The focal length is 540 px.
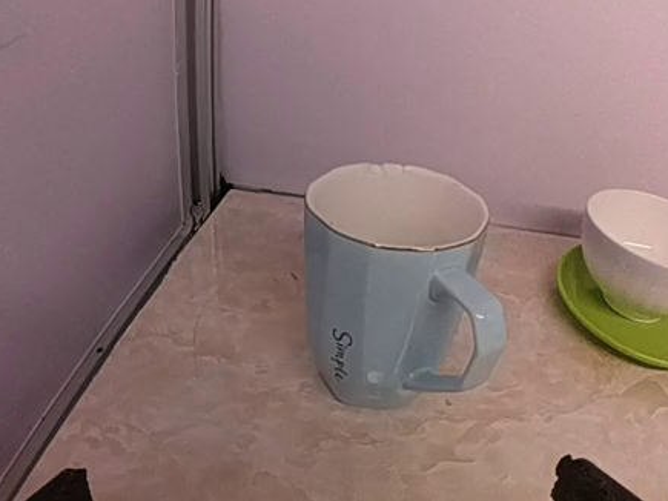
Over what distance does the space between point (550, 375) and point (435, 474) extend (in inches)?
4.19

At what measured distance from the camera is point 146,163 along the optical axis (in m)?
0.428

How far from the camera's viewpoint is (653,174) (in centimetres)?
44.5

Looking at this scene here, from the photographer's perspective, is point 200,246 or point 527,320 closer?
point 527,320

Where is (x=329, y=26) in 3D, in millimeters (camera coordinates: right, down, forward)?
(-3, -189, 434)

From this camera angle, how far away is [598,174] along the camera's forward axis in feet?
1.495

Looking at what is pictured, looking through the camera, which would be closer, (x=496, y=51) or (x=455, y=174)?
(x=496, y=51)

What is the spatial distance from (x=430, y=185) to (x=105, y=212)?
0.245 meters

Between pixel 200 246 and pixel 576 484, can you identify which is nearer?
pixel 576 484

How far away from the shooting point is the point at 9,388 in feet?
0.898

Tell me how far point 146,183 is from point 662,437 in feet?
1.374

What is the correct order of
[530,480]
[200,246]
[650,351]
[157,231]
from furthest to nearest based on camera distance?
[157,231], [200,246], [650,351], [530,480]

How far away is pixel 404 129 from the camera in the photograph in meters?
0.469

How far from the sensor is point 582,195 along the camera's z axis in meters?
0.469

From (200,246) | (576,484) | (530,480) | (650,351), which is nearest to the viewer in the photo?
(576,484)

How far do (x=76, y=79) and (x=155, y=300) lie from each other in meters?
0.155

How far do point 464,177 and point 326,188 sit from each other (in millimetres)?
261

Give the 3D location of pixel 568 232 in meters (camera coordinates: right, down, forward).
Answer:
(0.226, -0.016, 0.489)

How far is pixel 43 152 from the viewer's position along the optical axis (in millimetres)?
293

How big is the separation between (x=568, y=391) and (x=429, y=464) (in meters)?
0.105

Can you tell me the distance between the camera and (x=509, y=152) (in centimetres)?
46.2

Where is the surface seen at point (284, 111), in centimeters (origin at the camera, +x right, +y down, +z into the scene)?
(-4.4, -12.6, 47.9)

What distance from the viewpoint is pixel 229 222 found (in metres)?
0.435
